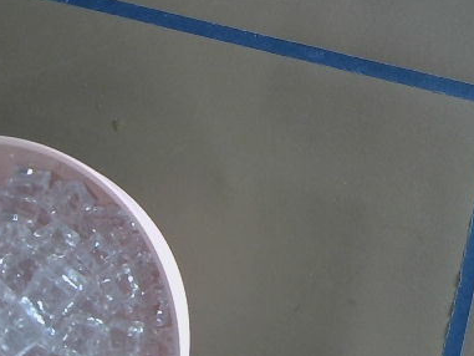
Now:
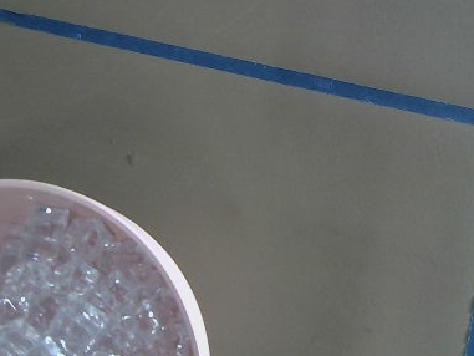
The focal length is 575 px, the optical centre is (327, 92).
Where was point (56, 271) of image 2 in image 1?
[36, 233]
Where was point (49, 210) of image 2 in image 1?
[30, 172]
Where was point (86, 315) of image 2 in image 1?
[65, 278]
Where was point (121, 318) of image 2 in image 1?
[100, 281]
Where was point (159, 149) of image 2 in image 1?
[145, 116]
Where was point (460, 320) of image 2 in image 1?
[445, 294]
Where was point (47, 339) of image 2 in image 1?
[24, 299]
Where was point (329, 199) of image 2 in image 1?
[315, 170]
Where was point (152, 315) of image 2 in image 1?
[132, 279]
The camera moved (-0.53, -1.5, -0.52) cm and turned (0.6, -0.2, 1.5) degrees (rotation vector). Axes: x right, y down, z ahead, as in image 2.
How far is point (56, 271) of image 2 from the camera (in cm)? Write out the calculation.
Same point in image 1: (36, 233)
Lens distortion: small
Corrected for the turn = (36, 233) rotated by (-0.6, 0.2, -1.5) degrees = (42, 247)
Parallax in y = 247 - 271 = -24 px
Pixels from centre = 247 - 92 = 155 px
Depth = (focal length * move down - pixels from centre * move ahead) / parallax = (575 * (-1.5) - 155 * (-0.52)) / (-24) = (-862.5 - (-80.6)) / (-24) = -781.9 / (-24) = 32.6 cm
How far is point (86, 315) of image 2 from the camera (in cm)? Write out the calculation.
Same point in image 1: (65, 278)
Lens distortion: small
Corrected for the turn = (65, 278) rotated by (-0.6, 0.2, -1.5) degrees = (72, 291)
Parallax in y = 291 - 315 = -24 px
Pixels from centre = 291 - 92 = 199 px
Depth = (focal length * move down - pixels from centre * move ahead) / parallax = (575 * (-1.5) - 199 * (-0.52)) / (-24) = (-862.5 - (-103.48)) / (-24) = -759.02 / (-24) = 31.6 cm
